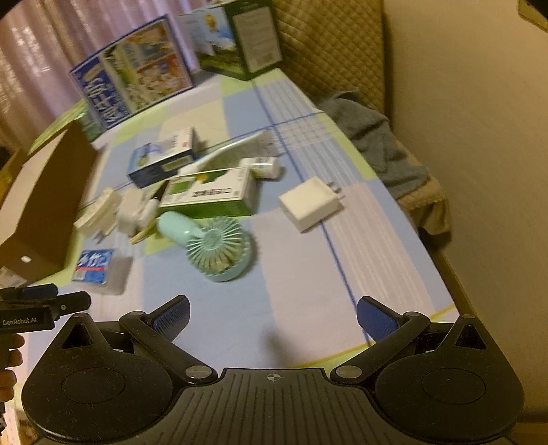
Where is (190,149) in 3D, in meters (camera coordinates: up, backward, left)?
(0.130, -0.352, 0.125)

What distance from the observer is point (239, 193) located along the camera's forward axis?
28.6cm

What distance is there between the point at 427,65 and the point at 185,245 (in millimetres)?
837

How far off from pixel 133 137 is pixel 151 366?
59.5 cm

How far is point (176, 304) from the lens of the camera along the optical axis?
10.6 centimetres

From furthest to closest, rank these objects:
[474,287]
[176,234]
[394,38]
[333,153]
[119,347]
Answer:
[474,287], [394,38], [333,153], [176,234], [119,347]

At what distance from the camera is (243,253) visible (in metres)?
0.256

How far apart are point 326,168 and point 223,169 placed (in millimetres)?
134

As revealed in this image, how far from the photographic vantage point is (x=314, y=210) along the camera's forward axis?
263 mm

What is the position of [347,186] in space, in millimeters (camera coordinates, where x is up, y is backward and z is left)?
(62, -302, -90)

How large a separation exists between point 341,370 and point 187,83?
70.0 centimetres

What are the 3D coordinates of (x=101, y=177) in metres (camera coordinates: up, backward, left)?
(0.125, -0.446, 0.369)

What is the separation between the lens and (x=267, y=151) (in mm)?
341

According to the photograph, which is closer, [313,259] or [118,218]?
[313,259]

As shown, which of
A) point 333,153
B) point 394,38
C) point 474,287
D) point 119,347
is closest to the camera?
point 119,347

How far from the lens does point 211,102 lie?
49.6cm

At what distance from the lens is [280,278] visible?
0.256 meters

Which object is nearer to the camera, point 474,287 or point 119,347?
point 119,347

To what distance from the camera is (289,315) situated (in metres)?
0.234

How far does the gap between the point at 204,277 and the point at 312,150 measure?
227mm

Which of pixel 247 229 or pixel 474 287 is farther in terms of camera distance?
pixel 474 287

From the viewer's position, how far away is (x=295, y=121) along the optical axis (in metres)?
0.397

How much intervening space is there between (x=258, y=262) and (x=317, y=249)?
0.210 ft
